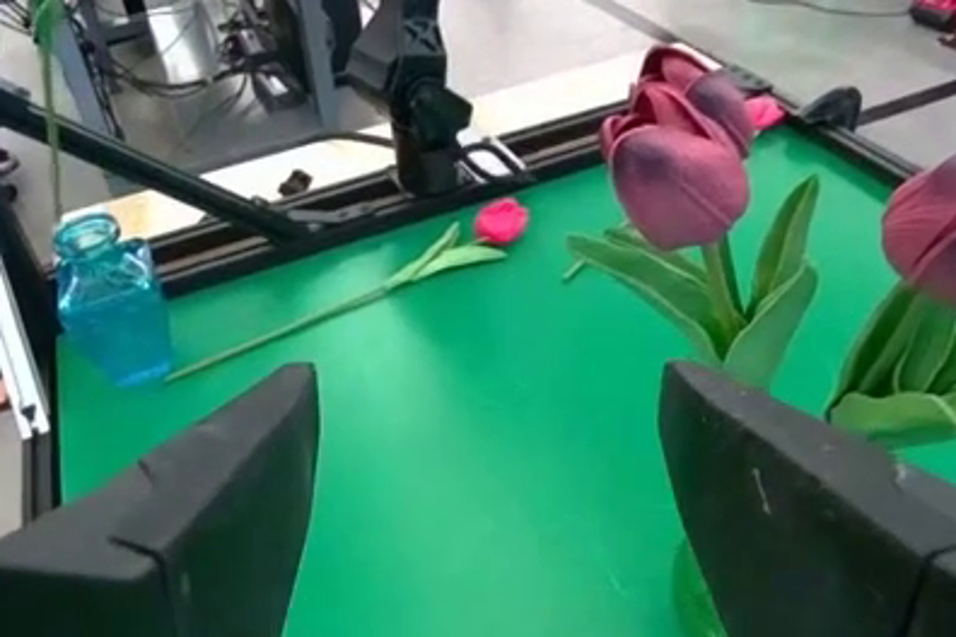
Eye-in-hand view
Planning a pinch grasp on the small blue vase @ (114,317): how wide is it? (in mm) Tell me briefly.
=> The width across the small blue vase @ (114,317) works out to 70 millimeters.
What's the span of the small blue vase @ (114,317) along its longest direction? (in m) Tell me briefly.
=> The longest measurement of the small blue vase @ (114,317) is around 0.132 meters.
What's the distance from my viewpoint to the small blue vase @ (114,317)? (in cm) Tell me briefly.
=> The small blue vase @ (114,317) sits 56.2 centimeters from the camera.
